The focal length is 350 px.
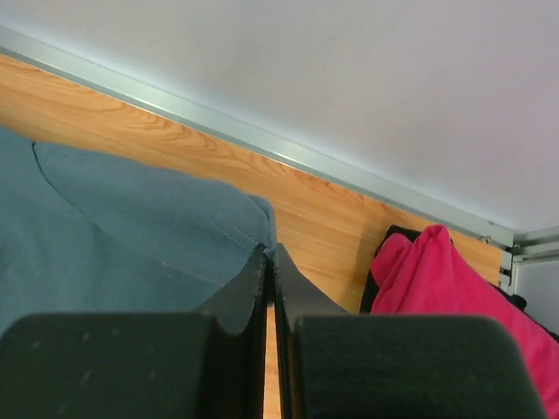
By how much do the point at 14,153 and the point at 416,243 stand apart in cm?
37.1

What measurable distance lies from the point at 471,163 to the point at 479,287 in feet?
0.39

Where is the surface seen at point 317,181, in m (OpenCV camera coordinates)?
(0.040, -0.030, 0.380)

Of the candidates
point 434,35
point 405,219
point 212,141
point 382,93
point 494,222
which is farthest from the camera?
point 494,222

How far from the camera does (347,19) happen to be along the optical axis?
0.759 ft

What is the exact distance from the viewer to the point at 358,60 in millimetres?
261

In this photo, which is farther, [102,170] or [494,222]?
[494,222]

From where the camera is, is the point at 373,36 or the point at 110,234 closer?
the point at 373,36

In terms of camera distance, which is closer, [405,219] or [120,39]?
[120,39]

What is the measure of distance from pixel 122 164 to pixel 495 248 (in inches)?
16.50

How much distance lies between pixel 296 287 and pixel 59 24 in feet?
1.19

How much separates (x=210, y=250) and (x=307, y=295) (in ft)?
0.75

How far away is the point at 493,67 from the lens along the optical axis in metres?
0.23

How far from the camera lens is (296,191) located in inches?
14.63

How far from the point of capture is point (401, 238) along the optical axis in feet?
1.06

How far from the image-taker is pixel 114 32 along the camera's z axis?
307mm

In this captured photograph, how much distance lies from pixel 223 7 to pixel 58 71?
209 millimetres

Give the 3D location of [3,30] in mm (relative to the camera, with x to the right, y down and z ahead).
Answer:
(-277, -180, 343)

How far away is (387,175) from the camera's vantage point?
410mm

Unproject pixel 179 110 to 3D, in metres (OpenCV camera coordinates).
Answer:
(-0.107, -0.106, 0.371)

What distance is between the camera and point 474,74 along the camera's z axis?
0.24 metres

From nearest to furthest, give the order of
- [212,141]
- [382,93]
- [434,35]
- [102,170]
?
1. [434,35]
2. [382,93]
3. [102,170]
4. [212,141]

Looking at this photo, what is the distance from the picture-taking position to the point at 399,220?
15.48 inches
